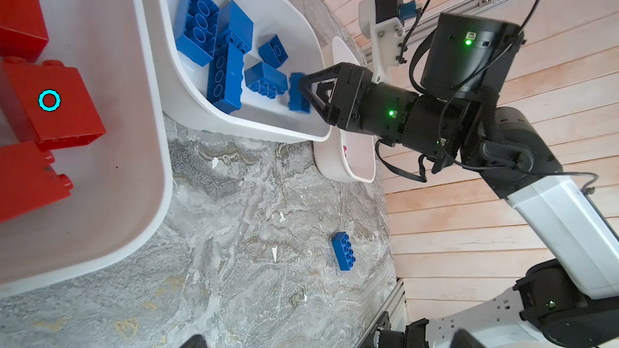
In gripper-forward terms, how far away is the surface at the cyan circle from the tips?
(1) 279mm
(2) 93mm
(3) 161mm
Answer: 2
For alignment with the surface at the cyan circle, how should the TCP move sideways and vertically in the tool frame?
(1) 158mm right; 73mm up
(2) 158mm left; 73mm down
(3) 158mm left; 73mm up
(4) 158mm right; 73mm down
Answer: 3
